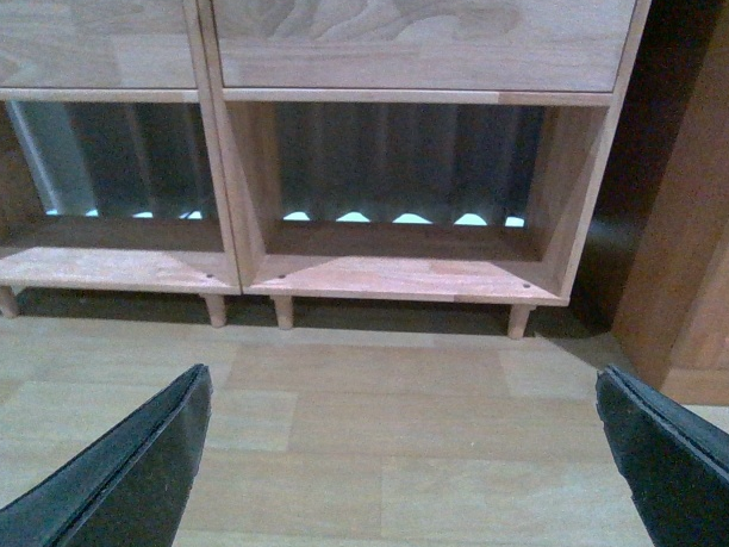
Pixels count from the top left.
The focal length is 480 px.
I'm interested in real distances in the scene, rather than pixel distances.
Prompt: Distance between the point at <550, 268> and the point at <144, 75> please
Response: 780 mm

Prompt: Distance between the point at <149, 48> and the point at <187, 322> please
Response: 494 mm

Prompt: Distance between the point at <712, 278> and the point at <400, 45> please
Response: 548 mm

